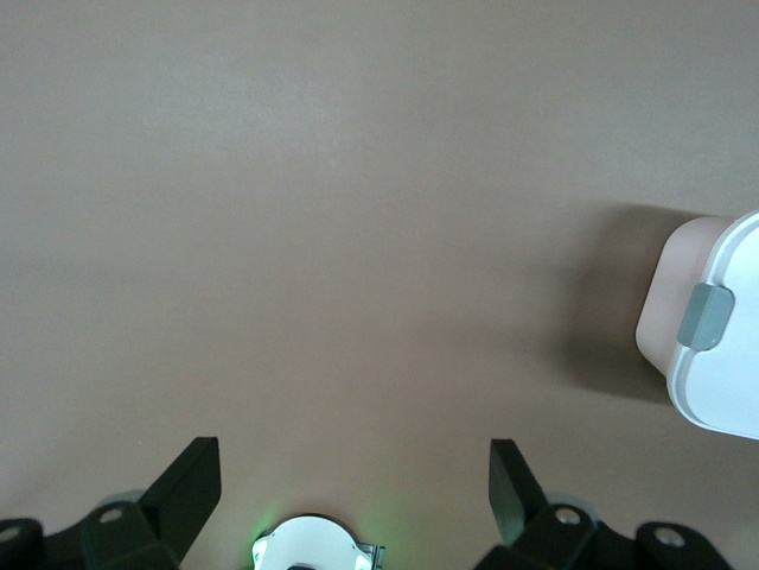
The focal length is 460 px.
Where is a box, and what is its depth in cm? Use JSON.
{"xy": [713, 334], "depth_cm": 41.4}
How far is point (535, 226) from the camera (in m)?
0.551
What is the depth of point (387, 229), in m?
0.560
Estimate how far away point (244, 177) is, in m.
0.554
